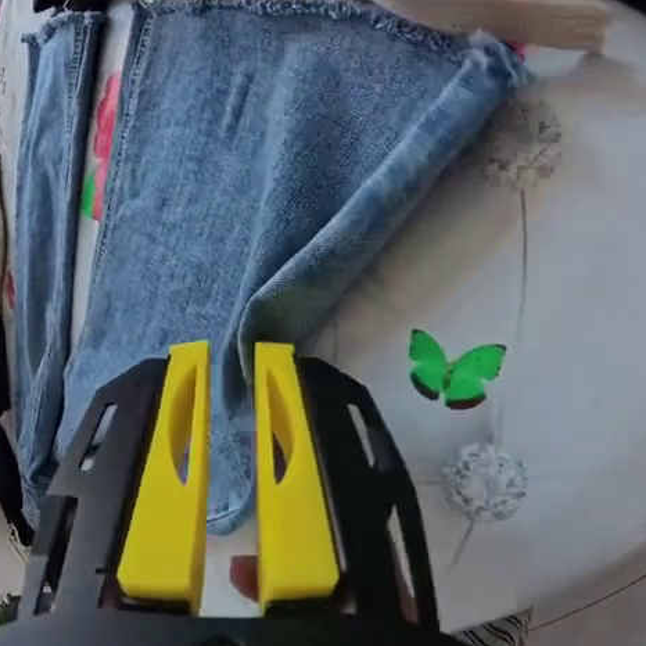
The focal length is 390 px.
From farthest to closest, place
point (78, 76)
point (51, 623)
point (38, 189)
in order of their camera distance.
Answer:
point (38, 189) → point (78, 76) → point (51, 623)

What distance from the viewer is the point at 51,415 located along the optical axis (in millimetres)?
443

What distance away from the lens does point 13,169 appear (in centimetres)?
50.2

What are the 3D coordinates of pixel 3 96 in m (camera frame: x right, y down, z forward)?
(-0.589, -0.484, 0.527)

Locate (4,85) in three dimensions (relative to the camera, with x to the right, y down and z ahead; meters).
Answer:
(-0.578, -0.502, 0.516)

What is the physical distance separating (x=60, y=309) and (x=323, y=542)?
45.3cm

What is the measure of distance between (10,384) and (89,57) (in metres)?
0.827

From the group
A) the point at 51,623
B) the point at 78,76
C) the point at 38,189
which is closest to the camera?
the point at 51,623

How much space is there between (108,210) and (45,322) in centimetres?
28.0

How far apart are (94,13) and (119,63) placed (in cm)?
8.0

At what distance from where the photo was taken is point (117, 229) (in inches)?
11.07

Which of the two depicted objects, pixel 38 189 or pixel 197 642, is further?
pixel 38 189

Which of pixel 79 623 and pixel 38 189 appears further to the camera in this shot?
pixel 38 189

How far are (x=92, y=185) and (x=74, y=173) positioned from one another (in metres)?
0.033

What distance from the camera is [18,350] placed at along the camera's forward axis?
0.549 metres

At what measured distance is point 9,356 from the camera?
697mm

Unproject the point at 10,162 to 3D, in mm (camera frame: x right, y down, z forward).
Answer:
(-528, -308, 510)

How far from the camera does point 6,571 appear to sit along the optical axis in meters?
0.977

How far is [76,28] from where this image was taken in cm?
27.7

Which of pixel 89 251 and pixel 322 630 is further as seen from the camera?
pixel 89 251

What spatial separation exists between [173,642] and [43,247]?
515 mm

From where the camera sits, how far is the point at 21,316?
49.8 cm

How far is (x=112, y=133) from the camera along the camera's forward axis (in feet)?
0.948
